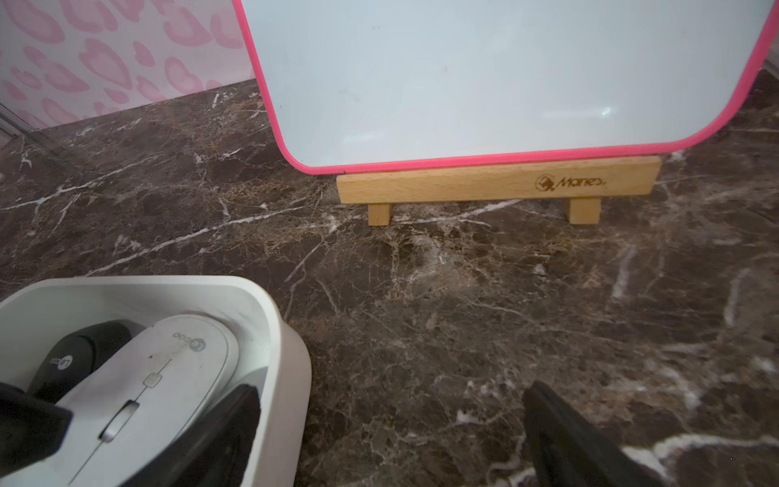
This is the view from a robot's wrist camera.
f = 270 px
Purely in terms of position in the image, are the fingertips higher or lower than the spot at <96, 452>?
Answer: Higher.
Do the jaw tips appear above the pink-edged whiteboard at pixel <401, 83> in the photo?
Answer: No.
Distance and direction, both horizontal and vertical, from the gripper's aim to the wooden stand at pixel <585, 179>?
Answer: 11.5 cm right, then 4.8 cm up.
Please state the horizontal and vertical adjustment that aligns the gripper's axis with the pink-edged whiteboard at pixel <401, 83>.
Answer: 0.8 cm right, then 9.6 cm up.
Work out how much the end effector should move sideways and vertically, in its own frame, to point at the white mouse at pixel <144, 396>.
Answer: 13.5 cm left, then 5.0 cm down.
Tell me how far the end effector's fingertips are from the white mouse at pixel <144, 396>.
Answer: 14.8 cm.
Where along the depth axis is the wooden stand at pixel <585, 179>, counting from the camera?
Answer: 15.9 cm.
